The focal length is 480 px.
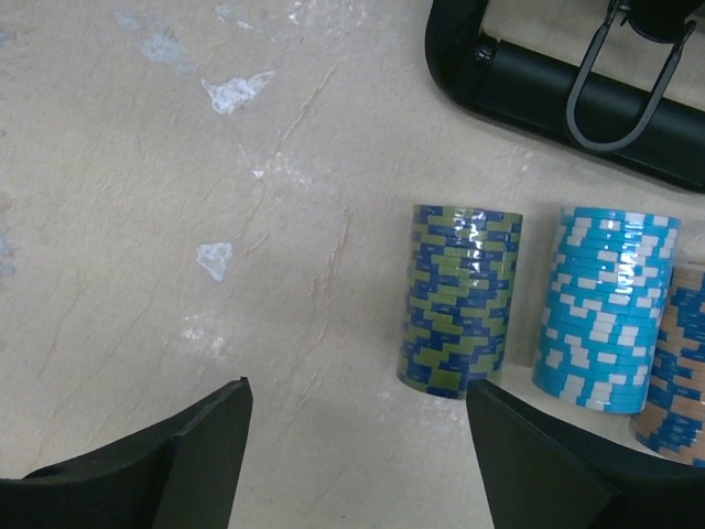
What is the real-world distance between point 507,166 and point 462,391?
9.1 centimetres

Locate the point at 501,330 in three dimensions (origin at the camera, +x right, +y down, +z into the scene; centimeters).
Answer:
(5.3, 2.3, 16.7)

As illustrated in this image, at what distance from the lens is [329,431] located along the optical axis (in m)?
0.214

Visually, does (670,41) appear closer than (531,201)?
Yes

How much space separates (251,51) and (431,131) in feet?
0.267

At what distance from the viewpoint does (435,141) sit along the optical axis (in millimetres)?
193

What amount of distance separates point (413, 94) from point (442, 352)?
0.337 ft

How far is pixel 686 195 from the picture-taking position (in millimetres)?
182

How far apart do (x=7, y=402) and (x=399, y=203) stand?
214 millimetres

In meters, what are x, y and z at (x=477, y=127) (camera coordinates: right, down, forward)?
(0.050, -0.055, 0.190)

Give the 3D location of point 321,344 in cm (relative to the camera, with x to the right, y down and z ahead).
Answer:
(-1.4, 3.5, 21.0)

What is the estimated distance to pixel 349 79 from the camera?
195mm

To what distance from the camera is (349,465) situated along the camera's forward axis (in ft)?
0.705

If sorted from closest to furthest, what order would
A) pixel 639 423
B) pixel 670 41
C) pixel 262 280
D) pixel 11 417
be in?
pixel 670 41, pixel 639 423, pixel 262 280, pixel 11 417

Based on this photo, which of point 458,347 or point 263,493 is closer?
point 458,347

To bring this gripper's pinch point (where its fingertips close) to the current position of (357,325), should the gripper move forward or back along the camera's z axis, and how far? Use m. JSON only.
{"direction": "forward", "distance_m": 0.061}

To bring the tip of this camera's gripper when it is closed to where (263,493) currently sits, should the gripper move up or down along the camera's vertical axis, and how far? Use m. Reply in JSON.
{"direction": "down", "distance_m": 0.069}

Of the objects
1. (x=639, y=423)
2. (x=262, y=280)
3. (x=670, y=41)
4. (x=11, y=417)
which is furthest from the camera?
(x=11, y=417)

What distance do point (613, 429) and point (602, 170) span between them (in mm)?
108

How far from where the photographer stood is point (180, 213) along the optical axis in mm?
212

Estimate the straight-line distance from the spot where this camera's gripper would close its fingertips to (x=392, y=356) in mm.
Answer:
63

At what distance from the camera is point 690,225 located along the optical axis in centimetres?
18.3

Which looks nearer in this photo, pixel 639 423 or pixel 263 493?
pixel 639 423

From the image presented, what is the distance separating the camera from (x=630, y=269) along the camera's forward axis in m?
0.151

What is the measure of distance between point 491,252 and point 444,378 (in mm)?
46

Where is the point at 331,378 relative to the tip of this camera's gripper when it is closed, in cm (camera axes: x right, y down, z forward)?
(-1.2, 1.3, 6.6)

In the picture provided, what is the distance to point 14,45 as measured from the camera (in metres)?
0.213
